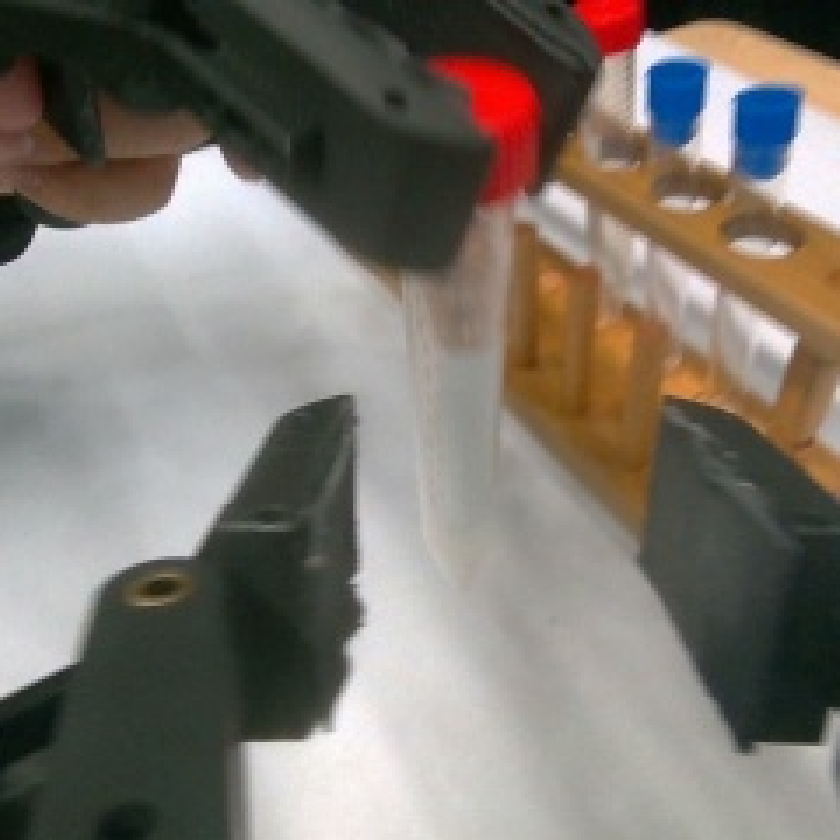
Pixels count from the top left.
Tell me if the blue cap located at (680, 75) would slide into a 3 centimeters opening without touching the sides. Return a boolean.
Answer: True
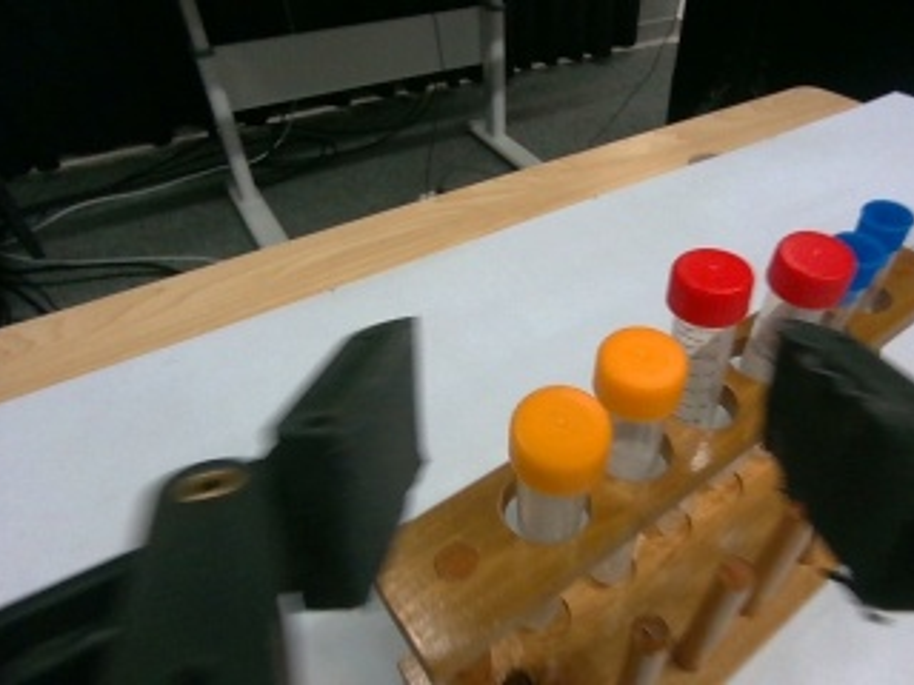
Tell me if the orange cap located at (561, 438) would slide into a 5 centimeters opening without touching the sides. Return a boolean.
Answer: True
